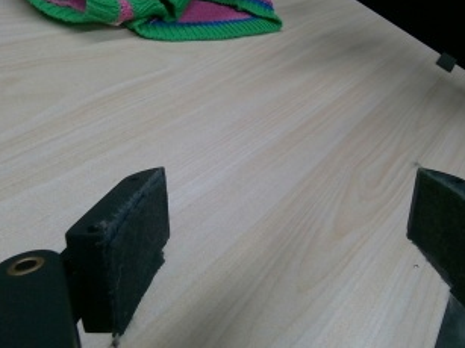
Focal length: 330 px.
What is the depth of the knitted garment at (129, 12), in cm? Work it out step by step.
Physical span ≈ 19.3 cm
Edges: (44, 12), (273, 12)
Span in the image = 273 − 44 = 229 px
Depth = focal length × physical span ÷ span in the image = 330 × 19.3 ÷ 229 = 27.8 cm
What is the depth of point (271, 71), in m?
0.270
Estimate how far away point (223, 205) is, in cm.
17.5
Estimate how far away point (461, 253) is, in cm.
7.8
